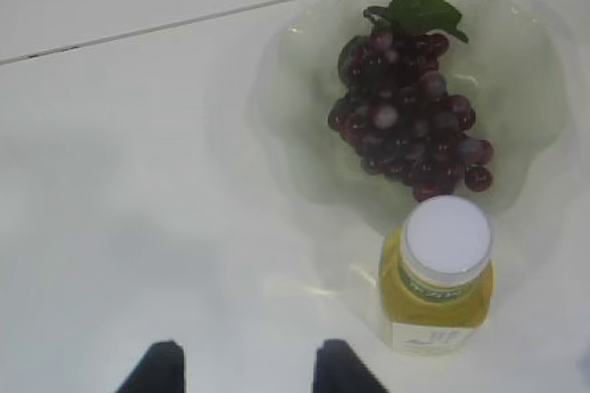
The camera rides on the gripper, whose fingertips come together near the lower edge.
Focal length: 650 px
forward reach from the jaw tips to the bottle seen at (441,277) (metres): 0.172
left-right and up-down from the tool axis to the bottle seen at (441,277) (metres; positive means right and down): 0.092, 0.063
